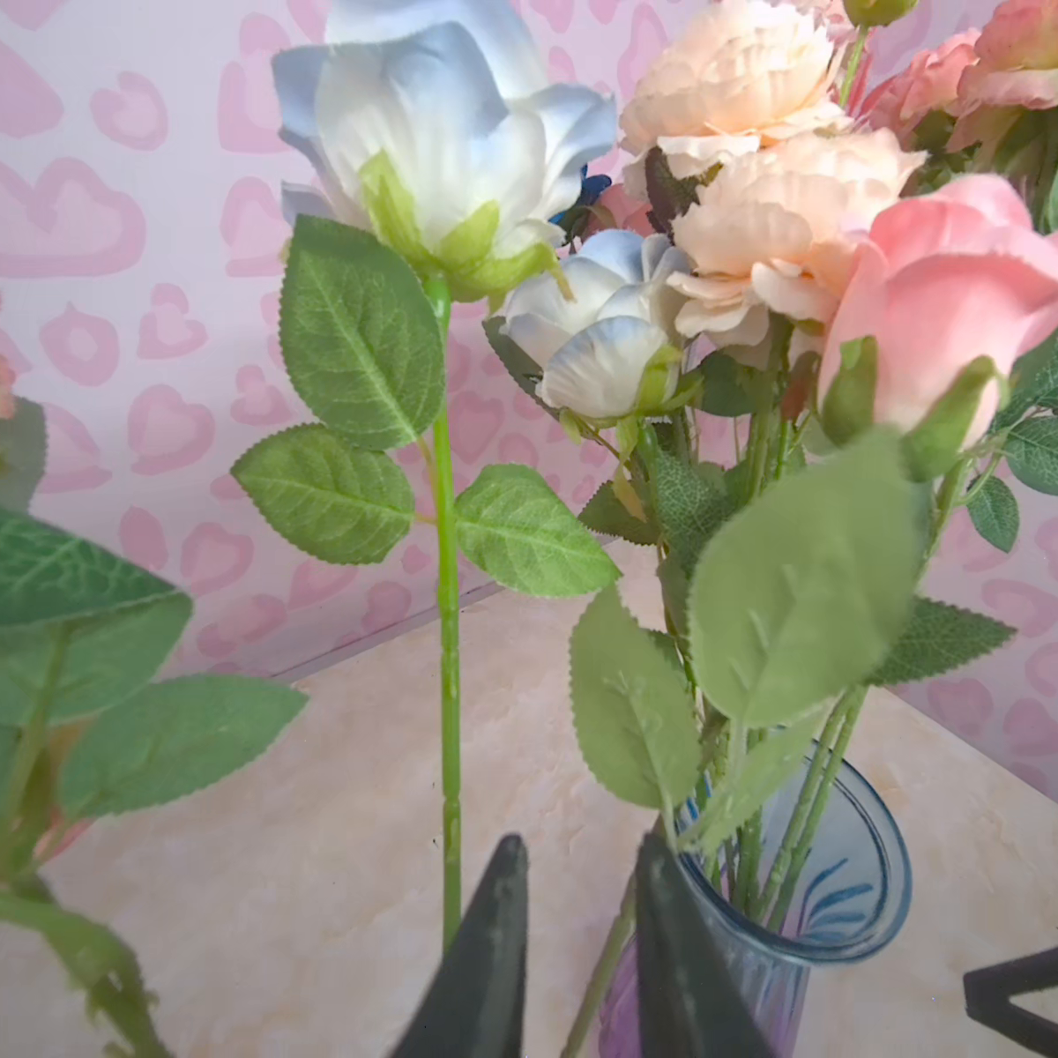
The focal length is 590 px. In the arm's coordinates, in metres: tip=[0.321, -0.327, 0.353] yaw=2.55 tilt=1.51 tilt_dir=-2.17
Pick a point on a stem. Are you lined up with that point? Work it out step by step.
Stem: at (438, 295)
Where the gripper would land if lowered vertically: below the image
Error right in the image ≈ -0.040 m
Error up in the image ≈ 0.107 m
Image right, in the arm's axes = (cos(yaw), sin(yaw)) = (cos(2.55), sin(2.55)) = (-0.830, 0.558)
Image up, in the arm's axes = (-sin(yaw), cos(yaw)) = (-0.558, -0.830)
Move = error right · image right + error up · image up = -0.040 · (-0.830, 0.558) + 0.107 · (-0.558, -0.830) = (-0.027, -0.111) m
Goal = tip + move = (0.321, -0.327) + (-0.027, -0.111) = (0.294, -0.438) m
Length of the move = √((-0.027)² + (-0.111)²) = 0.114 m
Lined up (within 0.02 m)? 0.114 ≥ 0.02, so no
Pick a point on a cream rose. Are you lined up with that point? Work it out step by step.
Cream rose: at (773, 229)
Where the gripper would land if lowered vertically: below the image
Error right in the image ≈ 0.048 m
Error up in the image ≈ 0.124 m
Image right, in the arm's axes = (cos(yaw), sin(yaw)) = (cos(2.55), sin(2.55)) = (-0.830, 0.558)
Image up, in the arm's axes = (-sin(yaw), cos(yaw)) = (-0.558, -0.830)
Move = error right · image right + error up · image up = 0.048 · (-0.830, 0.558) + 0.124 · (-0.558, -0.830) = (-0.109, -0.076) m
Goal = tip + move = (0.321, -0.327) + (-0.109, -0.076) = (0.212, -0.403) m
Length of the move = √((-0.109)² + (-0.076)²) = 0.133 m
Lined up (within 0.02 m)? 0.133 ≥ 0.02, so no
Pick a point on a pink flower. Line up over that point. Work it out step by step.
Pink flower: at (962, 288)
Where the gripper would land if lowered vertically: below the image
Error right in the image ≈ 0.071 m
Error up in the image ≈ 0.070 m
Image right, in the arm's axes = (cos(yaw), sin(yaw)) = (cos(2.55), sin(2.55)) = (-0.830, 0.558)
Image up, in the arm's axes = (-sin(yaw), cos(yaw)) = (-0.558, -0.830)
Move = error right · image right + error up · image up = 0.071 · (-0.830, 0.558) + 0.070 · (-0.558, -0.830) = (-0.098, -0.018) m
Goal = tip + move = (0.321, -0.327) + (-0.098, -0.018) = (0.223, -0.345) m
Length of the move = √((-0.098)² + (-0.018)²) = 0.100 m
Lined up before moving (within 0.02 m)? 0.100 ≥ 0.02, so no
